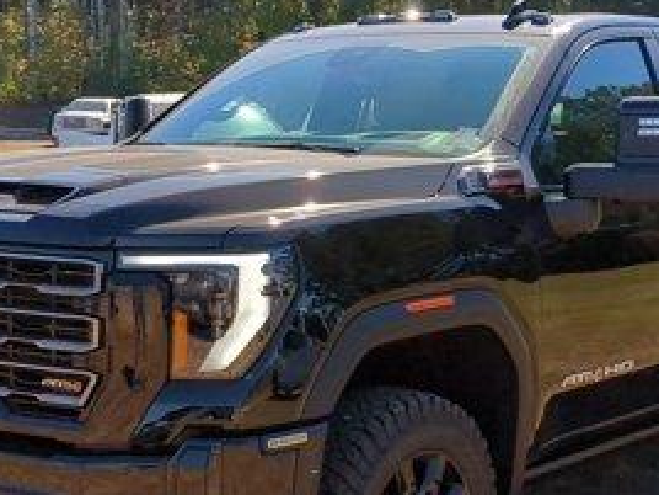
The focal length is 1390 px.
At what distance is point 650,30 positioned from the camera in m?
5.24

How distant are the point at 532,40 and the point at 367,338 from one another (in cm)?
154

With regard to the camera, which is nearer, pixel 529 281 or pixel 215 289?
pixel 215 289

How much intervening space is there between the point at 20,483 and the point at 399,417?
1.04 m

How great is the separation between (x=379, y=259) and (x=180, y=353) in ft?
2.15

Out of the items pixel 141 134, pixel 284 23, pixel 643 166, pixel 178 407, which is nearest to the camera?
pixel 178 407

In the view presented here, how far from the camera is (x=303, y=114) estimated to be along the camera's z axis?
4.86 m

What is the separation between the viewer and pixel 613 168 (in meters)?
4.21

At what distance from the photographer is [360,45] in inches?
202

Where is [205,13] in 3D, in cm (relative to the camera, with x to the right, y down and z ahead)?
(-549, -1030, 6182)

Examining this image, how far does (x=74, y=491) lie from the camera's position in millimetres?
3383

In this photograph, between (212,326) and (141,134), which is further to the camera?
(141,134)

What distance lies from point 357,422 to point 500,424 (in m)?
0.72

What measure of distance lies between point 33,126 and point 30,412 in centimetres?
5295

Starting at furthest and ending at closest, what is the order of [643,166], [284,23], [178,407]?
[284,23] > [643,166] > [178,407]

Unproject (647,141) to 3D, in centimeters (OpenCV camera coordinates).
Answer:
(92, -30, 404)

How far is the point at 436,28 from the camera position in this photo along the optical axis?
16.7ft

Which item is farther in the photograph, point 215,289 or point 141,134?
point 141,134

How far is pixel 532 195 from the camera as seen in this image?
4.31 m

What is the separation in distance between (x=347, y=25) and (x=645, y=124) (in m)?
1.79

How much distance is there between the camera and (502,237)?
4.16 m

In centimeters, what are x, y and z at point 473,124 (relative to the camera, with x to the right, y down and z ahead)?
(46, -39, 448)

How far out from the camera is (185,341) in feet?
11.1
